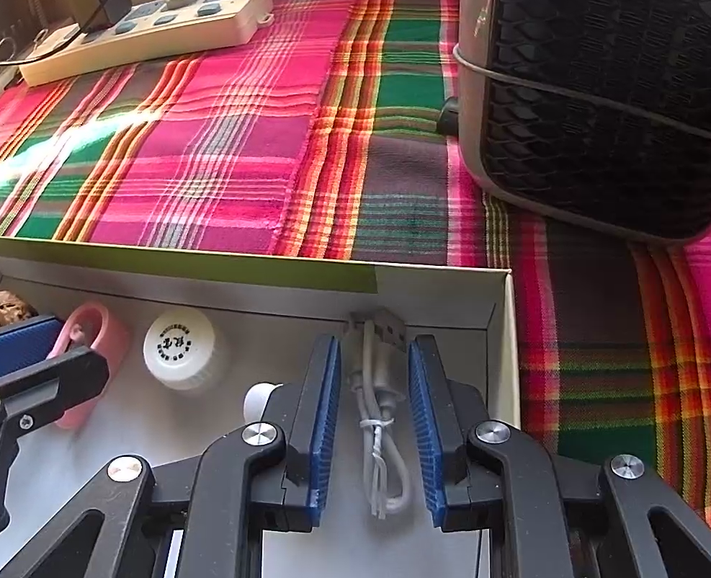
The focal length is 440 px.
quick q: the point at (451, 433) under 3.4 cm from the cam?
a) Yes b) No
b) No
How far does the camera sit from the point at (537, 55)?
a) 5.6 cm b) 21.3 cm c) 10.9 cm
c) 10.9 cm
Tell me the distance from the camera to the point at (206, 383).
a) 19.4 cm b) 13.3 cm
b) 13.3 cm
